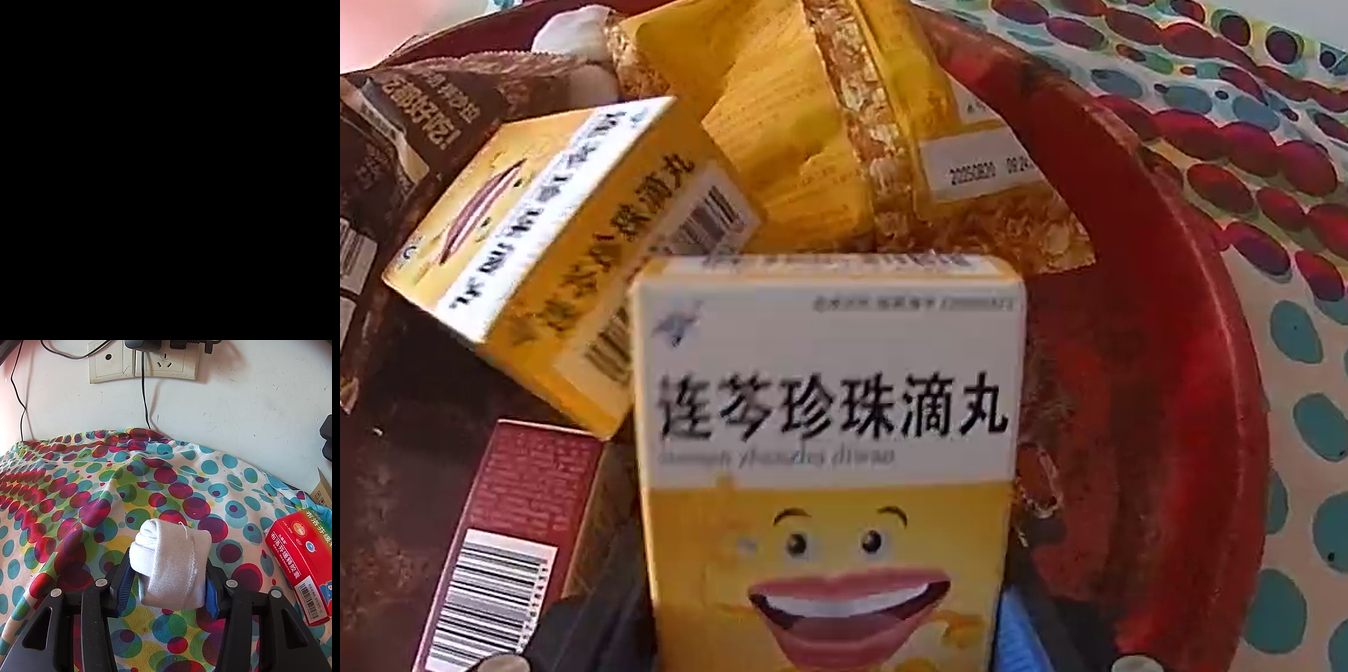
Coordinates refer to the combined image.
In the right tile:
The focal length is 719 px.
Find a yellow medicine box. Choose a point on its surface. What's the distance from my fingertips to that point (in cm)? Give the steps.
Where the fingertips would meet: pixel (817, 528), depth ≈ 13.1 cm
Yellow medicine box: pixel (830, 529), depth ≈ 9.1 cm
Ahead = object depth - fingertip depth = 9.1 - 13.1 = -4.0 cm
Right of the fingertips ≈ 0.2 cm
Down from the fingertips ≈ -1.0 cm
Total distance = sqrt(ahead^2 + right^2 + down^2) = sqrt((-4.0)^2 + 0.2^2 + (-1.0)^2) = 4.1 cm
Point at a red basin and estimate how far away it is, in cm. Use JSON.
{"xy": [1203, 469], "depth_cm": 15.0}
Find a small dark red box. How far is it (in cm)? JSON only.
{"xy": [505, 550], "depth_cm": 13.1}
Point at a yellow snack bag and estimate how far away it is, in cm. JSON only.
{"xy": [817, 117], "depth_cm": 16.1}
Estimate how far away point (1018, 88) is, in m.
0.228
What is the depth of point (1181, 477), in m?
0.160
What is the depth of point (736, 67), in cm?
18.3
